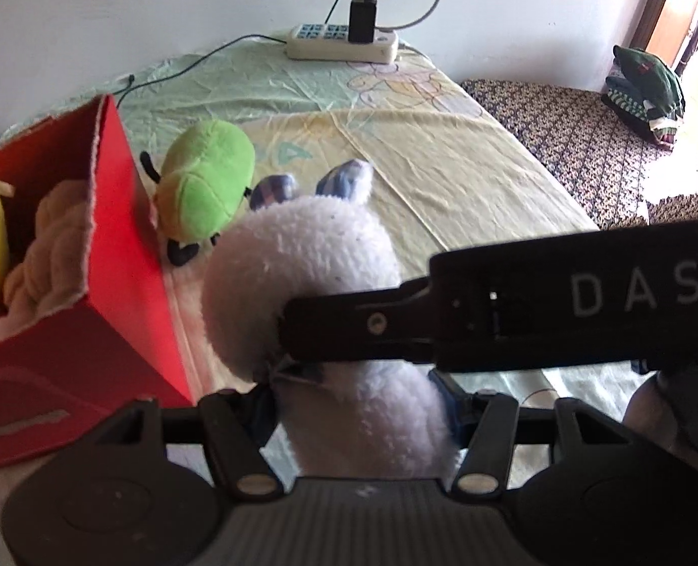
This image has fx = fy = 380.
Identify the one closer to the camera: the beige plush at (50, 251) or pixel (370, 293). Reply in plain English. The closer one is pixel (370, 293).
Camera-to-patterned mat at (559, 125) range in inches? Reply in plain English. The depth is 26.1in.
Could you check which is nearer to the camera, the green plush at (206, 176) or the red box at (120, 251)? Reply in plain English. It's the red box.
